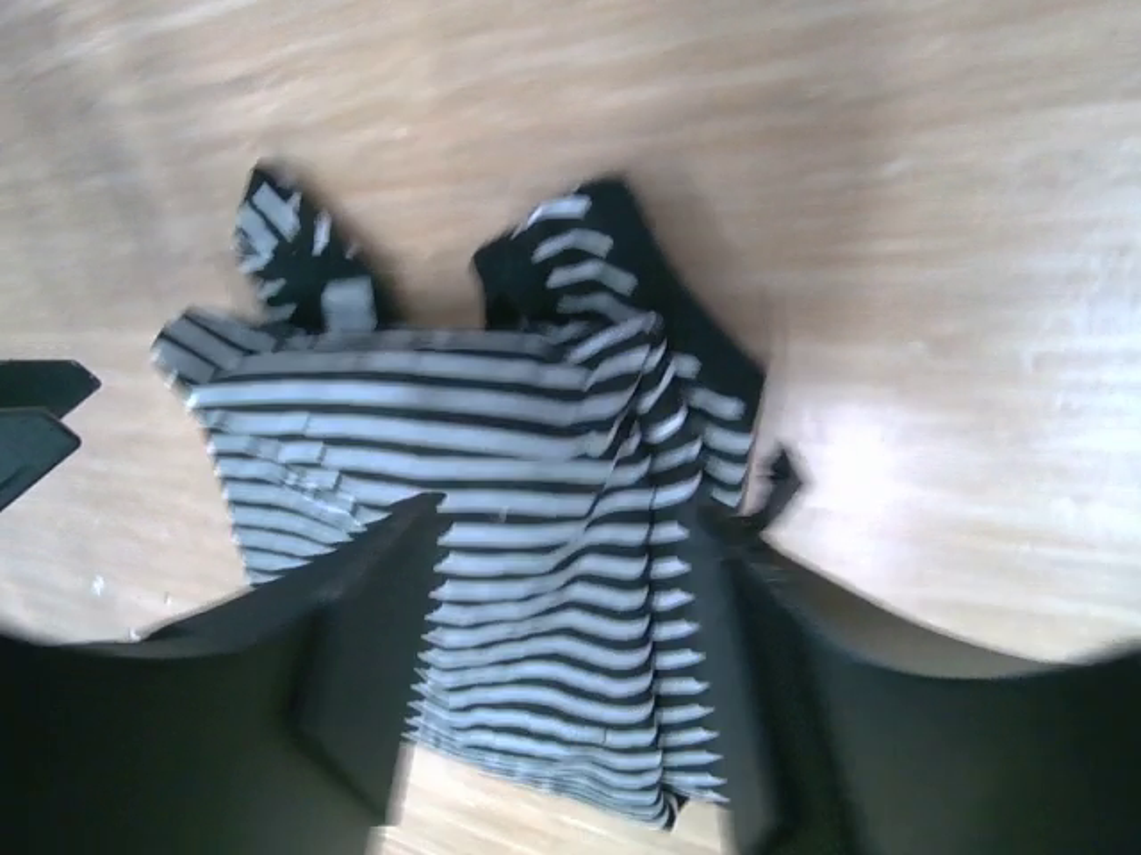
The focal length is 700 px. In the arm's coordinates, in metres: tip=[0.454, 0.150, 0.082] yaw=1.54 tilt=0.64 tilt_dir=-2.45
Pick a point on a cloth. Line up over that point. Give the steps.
Cloth: pixel (567, 426)
Going straight down, the gripper lands at: (632, 440)
Error right in the image ≈ -0.014 m
Error up in the image ≈ 0.005 m
Image right, in the arm's axes = (cos(yaw), sin(yaw)) = (cos(1.54), sin(1.54)) = (0.031, 1.000)
Image up, in the arm's axes = (-sin(yaw), cos(yaw)) = (-1.000, 0.031)
Move = error right * image right + error up * image up = -0.014 * (0.031, 1.000) + 0.005 * (-1.000, 0.031) = (-0.005, -0.014) m
Target = tip + move = (0.454, 0.150) + (-0.005, -0.014) = (0.449, 0.136) m
Distance to move = sqrt((-0.005)^2 + (-0.014)^2) = 0.015 m
Lined up already (within 0.02 m)? 0.015 < 0.02, so yes
